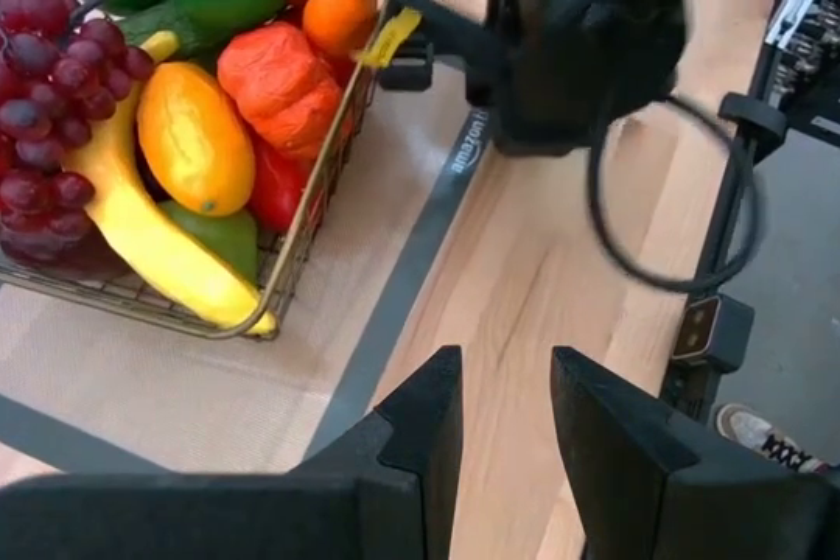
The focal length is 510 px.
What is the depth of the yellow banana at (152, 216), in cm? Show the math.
Actual size ≈ 12.4 cm
Endpoints: (100, 123), (211, 321)
Apparent size = √((211 - 100)² + (321 - 123)²) = 227 px
Depth = focal length × actual size / apparent size = 510 × 12.4 / 227 = 27.9 cm
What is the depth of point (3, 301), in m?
0.347
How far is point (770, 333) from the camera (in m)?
1.268
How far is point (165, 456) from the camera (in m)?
0.324
